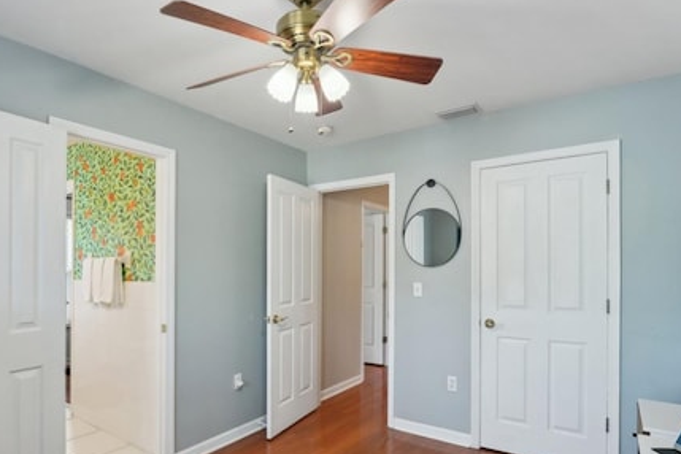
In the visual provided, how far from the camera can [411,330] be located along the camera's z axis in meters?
3.28

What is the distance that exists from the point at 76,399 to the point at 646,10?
4.54 meters

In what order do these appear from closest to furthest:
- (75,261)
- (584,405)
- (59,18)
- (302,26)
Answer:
(302,26) < (59,18) < (584,405) < (75,261)

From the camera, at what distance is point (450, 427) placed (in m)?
3.04

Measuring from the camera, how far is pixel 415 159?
3.40 metres

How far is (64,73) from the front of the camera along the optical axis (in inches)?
90.7

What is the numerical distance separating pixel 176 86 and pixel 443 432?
9.86 feet

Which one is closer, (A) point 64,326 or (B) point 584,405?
(A) point 64,326

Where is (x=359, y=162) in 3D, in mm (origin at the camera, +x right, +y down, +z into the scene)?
(158, -528, 3678)

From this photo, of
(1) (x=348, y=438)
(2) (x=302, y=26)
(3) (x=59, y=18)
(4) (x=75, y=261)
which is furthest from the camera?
(4) (x=75, y=261)

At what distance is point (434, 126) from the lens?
332 centimetres

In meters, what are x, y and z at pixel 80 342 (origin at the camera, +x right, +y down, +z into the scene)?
(-2.21, 0.99, 3.45)

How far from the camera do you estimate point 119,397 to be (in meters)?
3.02

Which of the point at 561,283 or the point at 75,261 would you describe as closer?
the point at 561,283

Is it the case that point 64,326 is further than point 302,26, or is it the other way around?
point 64,326

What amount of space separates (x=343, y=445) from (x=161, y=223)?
2020 mm

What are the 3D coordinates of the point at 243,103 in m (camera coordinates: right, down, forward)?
(-0.65, -0.80, 2.90)

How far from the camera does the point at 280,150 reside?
12.2 feet

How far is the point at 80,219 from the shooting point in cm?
372

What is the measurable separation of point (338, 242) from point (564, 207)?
218 cm

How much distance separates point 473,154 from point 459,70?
0.83 m

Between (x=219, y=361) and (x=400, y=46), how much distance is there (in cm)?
235

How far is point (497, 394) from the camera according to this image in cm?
289
